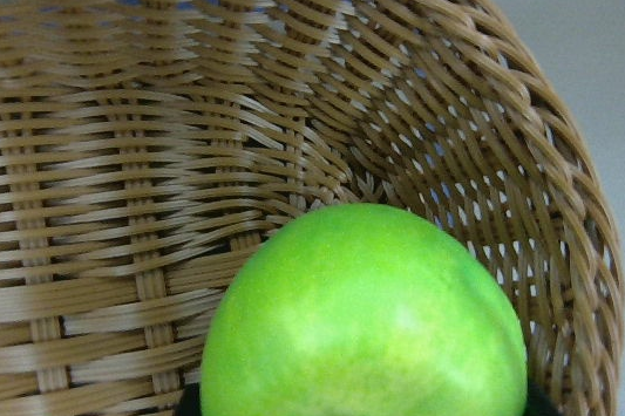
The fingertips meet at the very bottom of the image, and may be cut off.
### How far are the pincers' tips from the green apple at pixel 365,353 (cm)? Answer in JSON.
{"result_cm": 5.2}

